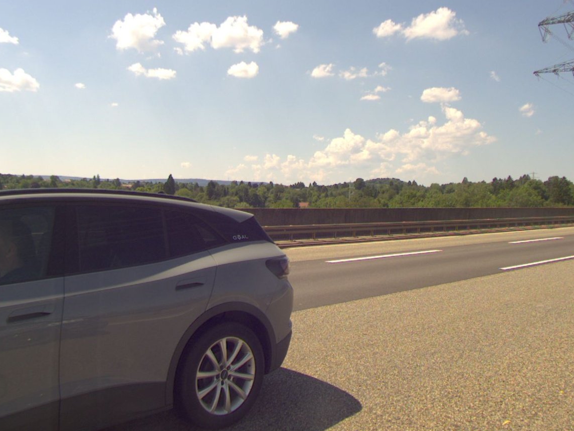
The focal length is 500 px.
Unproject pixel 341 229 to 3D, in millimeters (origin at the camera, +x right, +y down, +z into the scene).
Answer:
(2302, 572, 21579)

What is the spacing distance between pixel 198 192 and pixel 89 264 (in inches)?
52.8

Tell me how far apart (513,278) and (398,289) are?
10.2 feet

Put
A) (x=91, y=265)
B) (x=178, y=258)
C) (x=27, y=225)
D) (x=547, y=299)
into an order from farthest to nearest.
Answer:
(x=547, y=299) → (x=178, y=258) → (x=91, y=265) → (x=27, y=225)

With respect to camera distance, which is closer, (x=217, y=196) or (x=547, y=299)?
(x=217, y=196)

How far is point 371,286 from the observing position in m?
9.65

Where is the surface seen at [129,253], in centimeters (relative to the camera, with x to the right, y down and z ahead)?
(-99, 23, 307)

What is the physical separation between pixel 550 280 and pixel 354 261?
16.7ft

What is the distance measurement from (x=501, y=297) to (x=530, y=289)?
123 centimetres

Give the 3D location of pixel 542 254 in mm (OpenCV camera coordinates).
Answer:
(7928, 1157, 16028)

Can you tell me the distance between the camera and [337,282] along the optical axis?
10190 mm

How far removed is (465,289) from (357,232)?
14690 millimetres

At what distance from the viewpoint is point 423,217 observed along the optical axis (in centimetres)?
2822

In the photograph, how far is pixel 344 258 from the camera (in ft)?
48.5

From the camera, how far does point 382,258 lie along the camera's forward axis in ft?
49.0

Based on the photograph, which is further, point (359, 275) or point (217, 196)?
point (359, 275)

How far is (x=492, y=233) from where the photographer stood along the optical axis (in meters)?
28.5

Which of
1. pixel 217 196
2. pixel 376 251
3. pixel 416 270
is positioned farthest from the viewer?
pixel 376 251

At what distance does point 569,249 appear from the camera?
708 inches

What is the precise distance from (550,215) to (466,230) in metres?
11.9

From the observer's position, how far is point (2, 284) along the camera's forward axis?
389cm

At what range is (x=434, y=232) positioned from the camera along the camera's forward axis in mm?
26871

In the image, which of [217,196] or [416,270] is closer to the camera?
[217,196]
